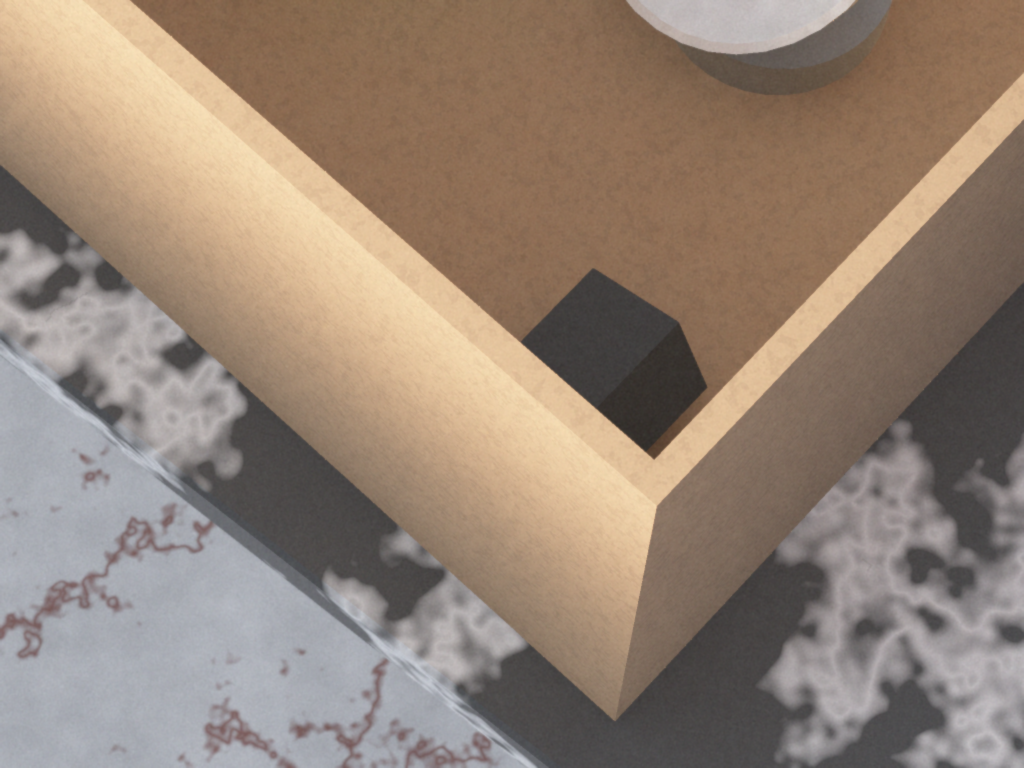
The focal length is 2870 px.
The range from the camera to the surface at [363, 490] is 32.6 in.
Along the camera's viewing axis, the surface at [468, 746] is 59.1 in out.
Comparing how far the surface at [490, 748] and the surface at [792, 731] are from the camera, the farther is the surface at [490, 748].
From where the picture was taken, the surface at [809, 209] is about 33.7 in away.
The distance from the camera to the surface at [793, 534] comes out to 32.6 in.
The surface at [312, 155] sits 33.9 in from the camera.
